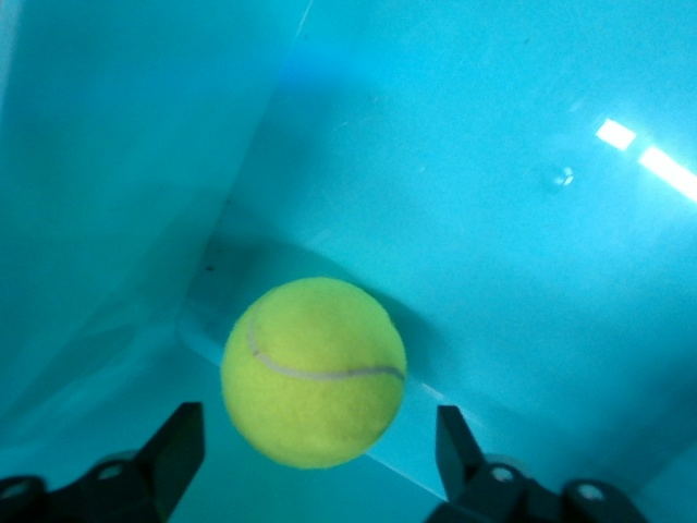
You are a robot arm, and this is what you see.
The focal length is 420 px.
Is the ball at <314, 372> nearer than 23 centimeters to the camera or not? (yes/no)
Yes
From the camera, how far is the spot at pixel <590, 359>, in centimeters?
Somewhere near 19.3 centimeters.
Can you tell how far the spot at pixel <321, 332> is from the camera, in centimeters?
Roughly 15.8 centimeters from the viewpoint.
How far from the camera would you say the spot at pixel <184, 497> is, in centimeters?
About 18.1 centimeters from the camera.
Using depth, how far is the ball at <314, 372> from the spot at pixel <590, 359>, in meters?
0.131 meters
